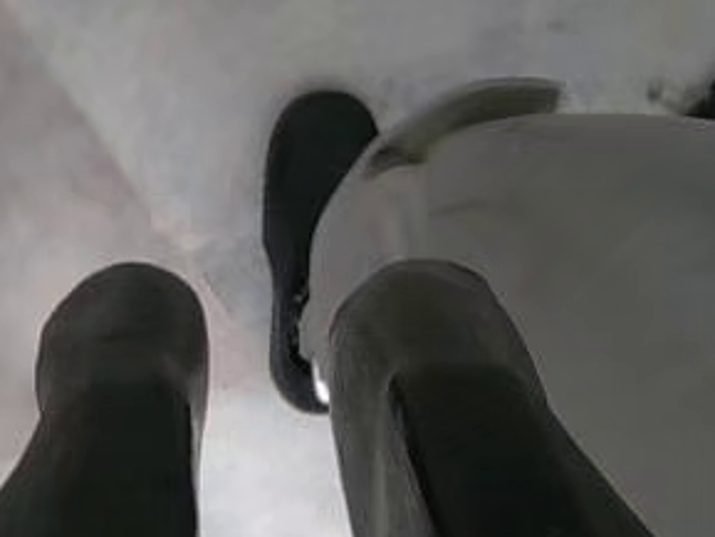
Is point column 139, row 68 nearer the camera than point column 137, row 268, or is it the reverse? point column 137, row 268
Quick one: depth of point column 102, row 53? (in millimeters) 554 millimetres
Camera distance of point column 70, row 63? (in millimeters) 552 millimetres
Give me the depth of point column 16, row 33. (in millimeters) 544 millimetres
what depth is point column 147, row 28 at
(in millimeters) 554 millimetres
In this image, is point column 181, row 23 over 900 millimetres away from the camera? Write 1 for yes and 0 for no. 0
